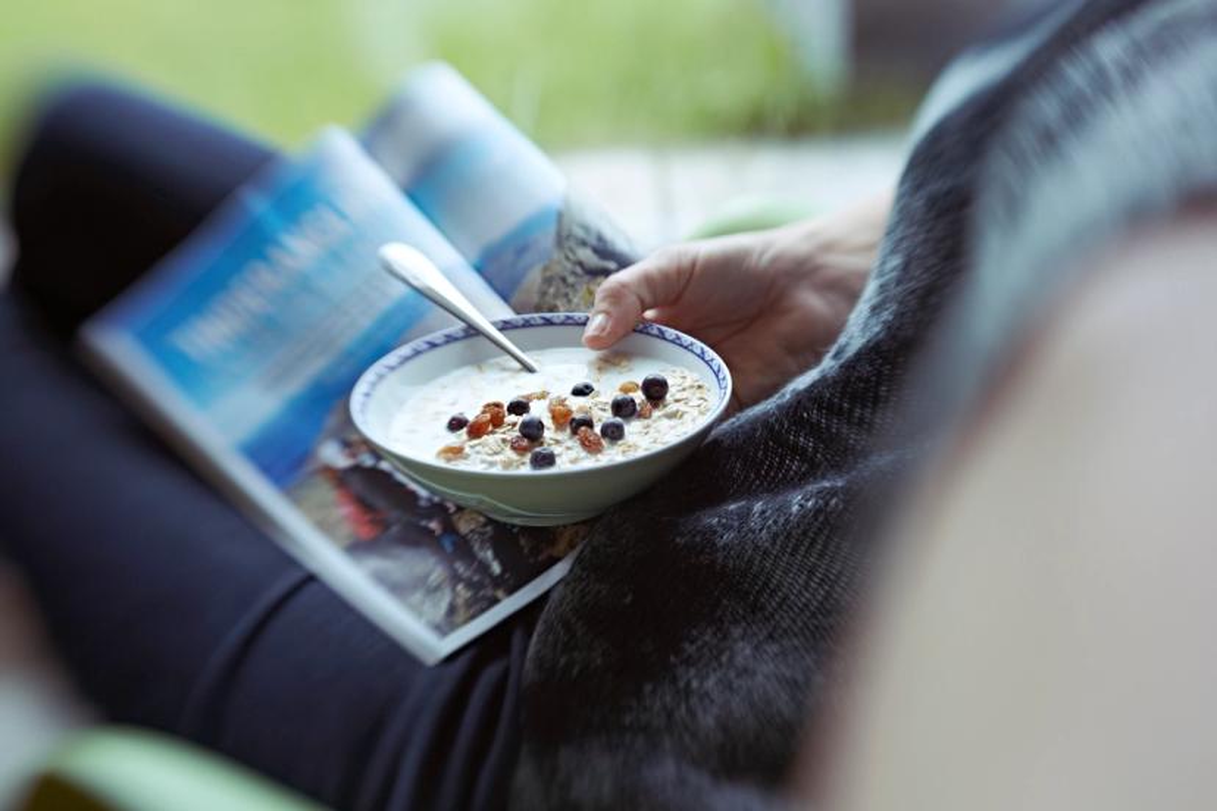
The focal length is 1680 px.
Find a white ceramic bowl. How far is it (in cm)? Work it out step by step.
Position in the image: (528, 484)
Edge pixels: (352, 416), (716, 419)
Size in the image = √((716 - 352)² + (419 - 416)²) = 364 px
Real size ≈ 14.4 cm
Distance from the camera = focal length × real size / size in the image = 1680 × 14.4 / 364 = 66.5 cm
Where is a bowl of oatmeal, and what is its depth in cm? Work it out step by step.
Position in the image: (541, 416)
Edge pixels: (356, 425), (723, 407)
Size in the image = √((723 - 356)² + (425 - 407)²) = 367 px
Real size ≈ 14.3 cm
Distance from the camera = focal length × real size / size in the image = 1680 × 14.3 / 367 = 65.5 cm
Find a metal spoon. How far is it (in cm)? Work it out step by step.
Position in the image: (446, 296)
Edge pixels: (384, 244), (538, 370)
Size in the image = √((538 - 384)² + (370 - 244)²) = 199 px
Real size ≈ 8.5 cm
Distance from the camera = focal length × real size / size in the image = 1680 × 8.5 / 199 = 71.8 cm
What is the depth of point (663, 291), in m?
0.72
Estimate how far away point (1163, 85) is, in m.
0.55
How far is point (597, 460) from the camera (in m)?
0.63
